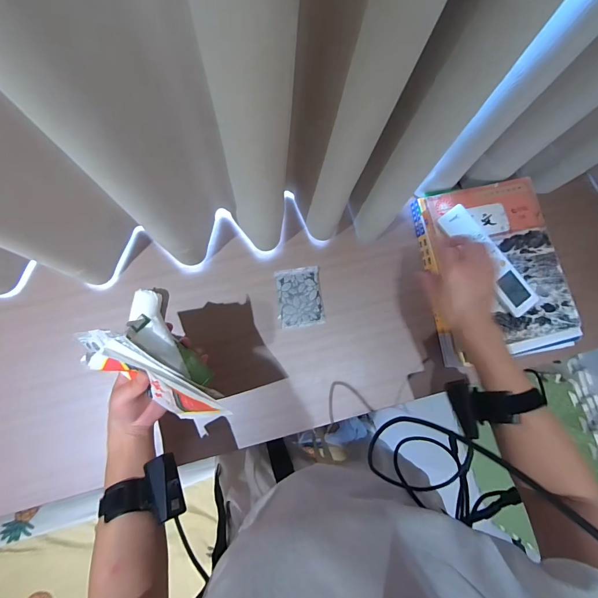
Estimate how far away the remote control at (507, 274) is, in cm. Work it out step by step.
Opposite edges: (447, 211), (528, 311)
Actual size parallel to the image plane ≈ 19.9 cm
Apparent size = √((528 - 447)² + (311 - 211)²) = 129 px
Focal length ≈ 340 px
Depth = focal length · actual size / apparent size = 340 · 19.9 / 129 = 52.4 cm
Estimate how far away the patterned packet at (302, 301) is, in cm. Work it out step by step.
Opposite edges: (295, 268), (302, 327)
Actual size parallel to the image plane ≈ 10.2 cm
Apparent size = √((302 - 295)² + (327 - 268)²) = 59 px
Depth = focal length · actual size / apparent size = 340 · 10.2 / 59 = 58.8 cm
